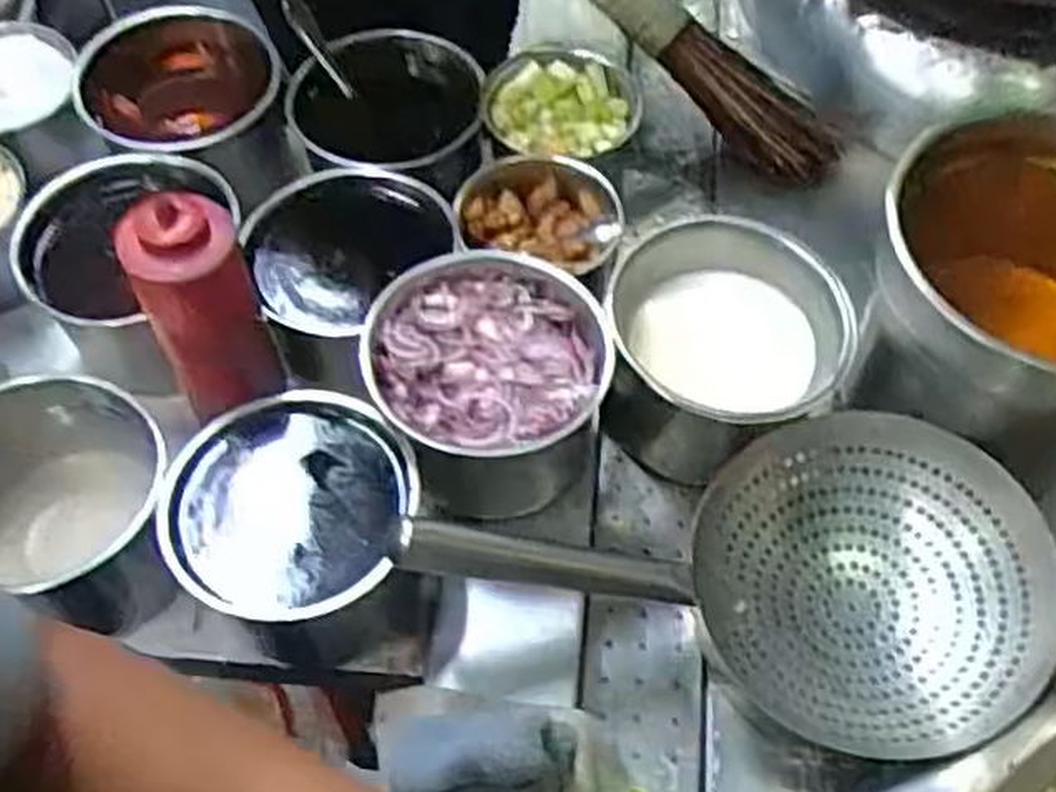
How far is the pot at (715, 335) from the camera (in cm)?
77.5
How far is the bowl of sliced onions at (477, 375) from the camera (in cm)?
71.3
